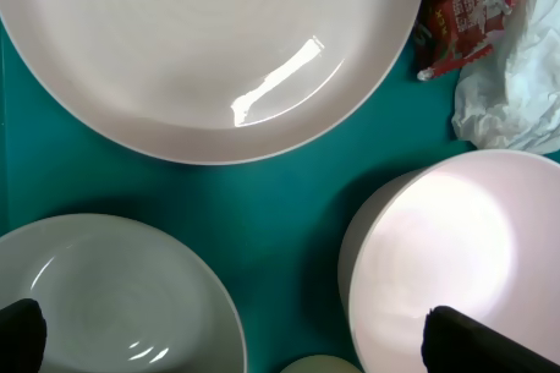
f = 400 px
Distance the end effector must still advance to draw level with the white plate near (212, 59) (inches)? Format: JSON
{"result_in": 4.8}
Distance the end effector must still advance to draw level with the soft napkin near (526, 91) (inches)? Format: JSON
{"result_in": 4.1}
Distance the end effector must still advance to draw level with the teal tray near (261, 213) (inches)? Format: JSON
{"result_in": 3.9}
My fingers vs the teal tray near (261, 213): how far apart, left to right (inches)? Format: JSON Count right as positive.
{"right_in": 0.5}
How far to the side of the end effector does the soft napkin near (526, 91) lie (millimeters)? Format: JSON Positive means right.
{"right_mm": 129}
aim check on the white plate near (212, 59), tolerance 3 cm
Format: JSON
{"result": false}
